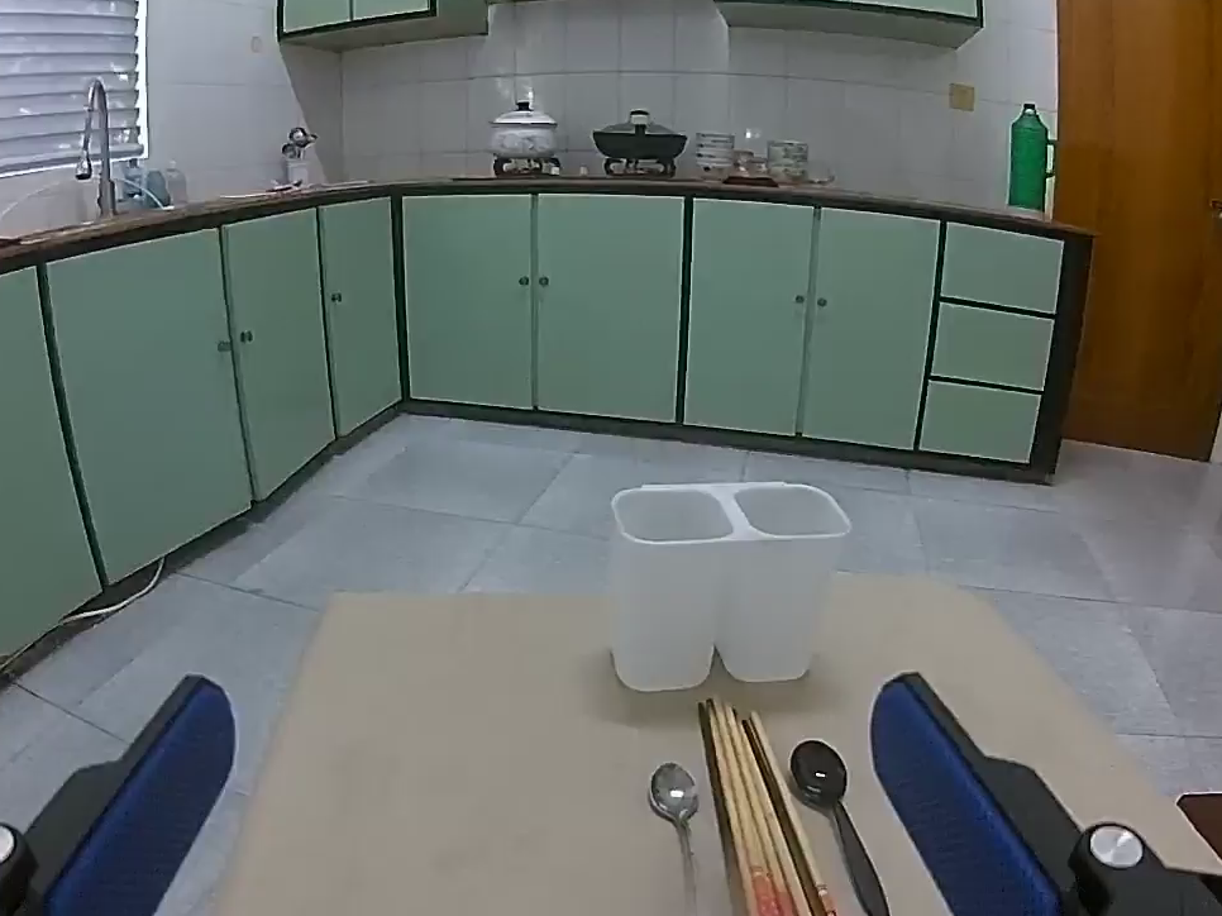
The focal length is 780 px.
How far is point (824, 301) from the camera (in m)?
2.085
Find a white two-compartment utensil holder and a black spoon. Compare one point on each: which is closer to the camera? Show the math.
White two-compartment utensil holder: pixel (721, 569), depth ≈ 46.8 cm
Black spoon: pixel (819, 776), depth ≈ 41.0 cm
Comparison: 41.0 < 46.8
Answer: black spoon
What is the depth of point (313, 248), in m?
1.981
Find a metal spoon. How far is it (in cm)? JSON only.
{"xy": [672, 792], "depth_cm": 41.7}
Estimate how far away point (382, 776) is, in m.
0.437
